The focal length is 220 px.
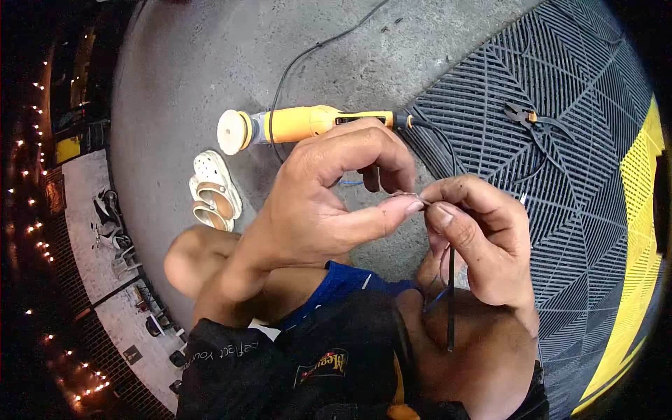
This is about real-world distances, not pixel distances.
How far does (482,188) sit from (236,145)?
1.457 ft

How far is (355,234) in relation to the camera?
123 millimetres

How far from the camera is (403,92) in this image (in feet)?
1.21

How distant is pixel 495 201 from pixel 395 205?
2.51 inches

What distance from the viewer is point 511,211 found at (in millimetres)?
100

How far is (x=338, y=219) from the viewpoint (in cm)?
12.3

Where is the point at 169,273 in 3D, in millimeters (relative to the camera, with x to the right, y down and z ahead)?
(-249, 100, 227)

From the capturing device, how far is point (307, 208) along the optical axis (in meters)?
0.11

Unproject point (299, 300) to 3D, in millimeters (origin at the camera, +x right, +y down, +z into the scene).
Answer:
(-73, 169, 349)

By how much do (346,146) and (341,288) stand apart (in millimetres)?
326

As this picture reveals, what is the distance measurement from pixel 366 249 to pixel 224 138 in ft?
1.42

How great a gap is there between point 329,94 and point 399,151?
1.287 feet

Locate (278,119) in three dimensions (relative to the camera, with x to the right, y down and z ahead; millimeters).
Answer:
(-133, -179, 418)

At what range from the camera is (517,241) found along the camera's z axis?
0.10 meters

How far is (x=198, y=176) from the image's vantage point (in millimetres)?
627

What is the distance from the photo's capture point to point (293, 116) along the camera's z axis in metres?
0.40

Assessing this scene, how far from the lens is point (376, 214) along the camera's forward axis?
0.12 meters

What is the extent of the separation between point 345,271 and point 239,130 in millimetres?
357
